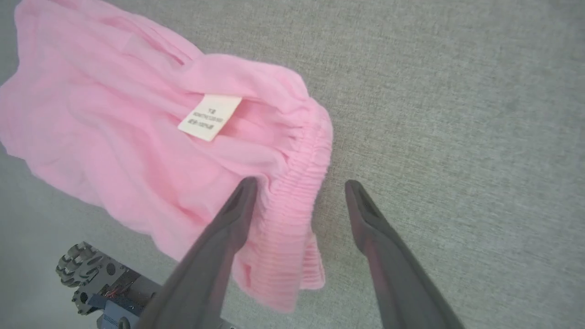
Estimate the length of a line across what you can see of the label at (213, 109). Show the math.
True size ≈ 3.1 cm
Endpoints: (192, 135), (226, 95)
Size in the image = √((226 − 192)² + (135 − 95)²) = 52 px
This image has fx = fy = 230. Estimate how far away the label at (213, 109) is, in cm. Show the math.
Distance = focal length × true size / size in the image = 230 × 3.1 / 52 = 13.7 cm
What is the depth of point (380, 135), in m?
0.13
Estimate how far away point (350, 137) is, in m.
0.14
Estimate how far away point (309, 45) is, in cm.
13.8
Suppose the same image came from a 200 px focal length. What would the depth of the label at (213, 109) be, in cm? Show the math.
Distance = focal length × true size / size in the image = 200 × 3.1 / 52 = 11.9 cm
